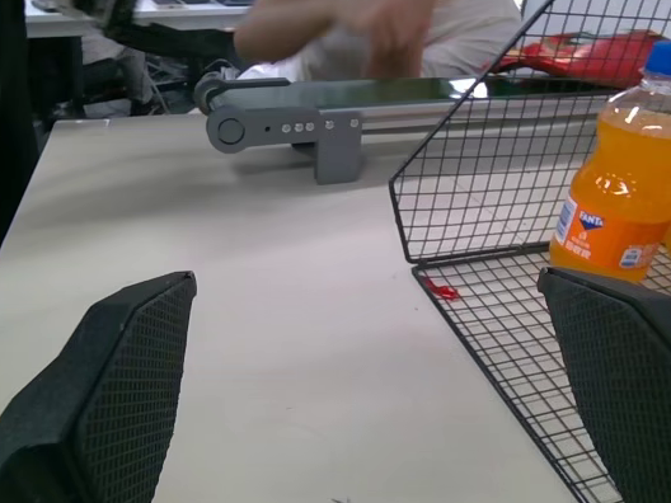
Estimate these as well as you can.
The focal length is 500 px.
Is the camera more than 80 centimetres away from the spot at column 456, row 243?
no

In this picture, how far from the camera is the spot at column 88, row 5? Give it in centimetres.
34.5 centimetres

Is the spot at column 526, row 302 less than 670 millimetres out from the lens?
yes

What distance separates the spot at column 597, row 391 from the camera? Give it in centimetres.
8.2 centimetres

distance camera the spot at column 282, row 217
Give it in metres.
0.426 metres

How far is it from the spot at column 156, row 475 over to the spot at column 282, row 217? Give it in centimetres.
35.6 centimetres

